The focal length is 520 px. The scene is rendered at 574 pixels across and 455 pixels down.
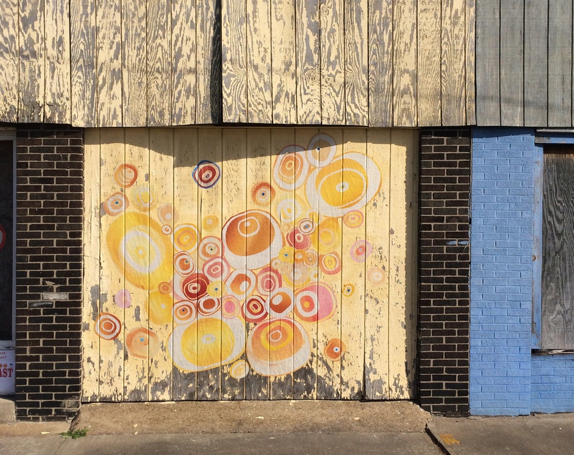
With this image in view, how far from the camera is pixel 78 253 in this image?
4.74 meters

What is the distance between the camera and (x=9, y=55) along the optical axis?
4648mm

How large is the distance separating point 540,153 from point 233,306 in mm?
3198

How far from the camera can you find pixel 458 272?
4.81 metres

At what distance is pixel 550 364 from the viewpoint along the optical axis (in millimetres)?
4934

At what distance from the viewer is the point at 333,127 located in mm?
4867

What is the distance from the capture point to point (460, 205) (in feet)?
15.8

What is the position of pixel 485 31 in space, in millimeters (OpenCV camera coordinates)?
(1814, -1784, 4777)

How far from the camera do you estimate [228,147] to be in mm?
4883

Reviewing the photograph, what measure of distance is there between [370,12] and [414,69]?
652 mm

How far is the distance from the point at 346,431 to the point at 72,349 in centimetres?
256

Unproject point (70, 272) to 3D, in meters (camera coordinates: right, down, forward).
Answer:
(-1.96, 0.41, 4.74)

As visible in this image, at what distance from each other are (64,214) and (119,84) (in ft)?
4.20

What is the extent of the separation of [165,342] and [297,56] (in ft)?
9.45

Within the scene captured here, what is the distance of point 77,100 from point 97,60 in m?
0.41

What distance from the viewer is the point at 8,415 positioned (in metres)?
4.70

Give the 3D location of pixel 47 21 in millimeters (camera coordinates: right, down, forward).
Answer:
(-2134, -1838, 4664)

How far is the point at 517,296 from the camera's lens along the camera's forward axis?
4.86 meters
